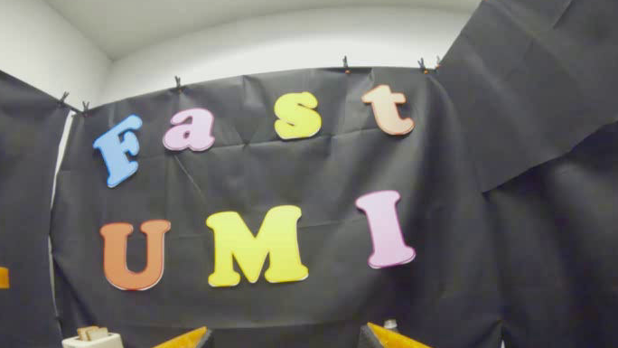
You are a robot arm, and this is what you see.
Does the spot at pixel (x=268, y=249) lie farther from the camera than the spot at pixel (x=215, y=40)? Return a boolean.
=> false
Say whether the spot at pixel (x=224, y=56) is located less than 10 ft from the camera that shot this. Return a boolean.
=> true
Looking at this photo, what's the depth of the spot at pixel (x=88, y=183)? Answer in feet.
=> 3.4 ft
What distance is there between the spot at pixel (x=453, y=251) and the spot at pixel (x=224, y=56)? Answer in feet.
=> 6.3 ft
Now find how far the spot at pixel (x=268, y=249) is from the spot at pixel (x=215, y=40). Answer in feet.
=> 6.2 ft
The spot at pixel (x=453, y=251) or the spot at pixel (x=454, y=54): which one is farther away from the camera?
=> the spot at pixel (x=454, y=54)
